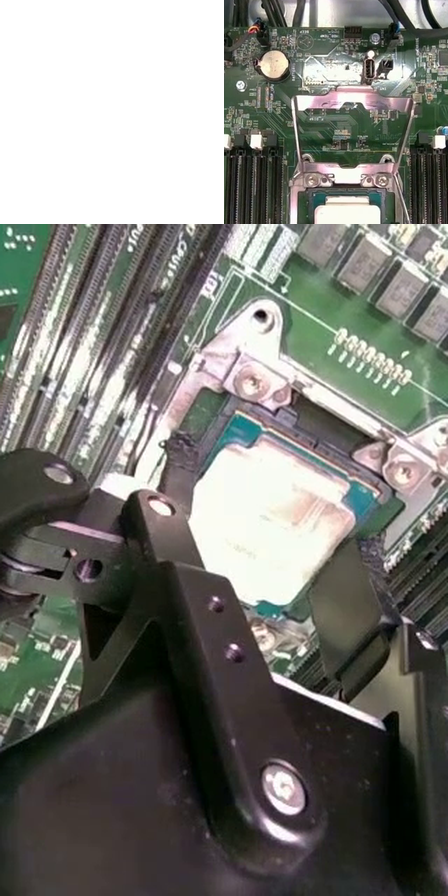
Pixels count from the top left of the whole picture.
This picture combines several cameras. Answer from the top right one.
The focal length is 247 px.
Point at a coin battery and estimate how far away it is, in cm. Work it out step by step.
Position in the image: (274, 65)
Edges: (264, 52), (282, 80)
Apparent size = √((282 - 264)² + (80 - 52)²) = 33 px
Actual size ≈ 2.3 cm
Depth = focal length × actual size / apparent size = 247 × 2.3 / 33 = 17.2 cm
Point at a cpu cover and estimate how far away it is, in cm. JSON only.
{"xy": [351, 97], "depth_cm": 17.1}
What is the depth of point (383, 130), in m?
0.17
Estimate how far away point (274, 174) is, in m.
0.17
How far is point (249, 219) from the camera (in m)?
0.16
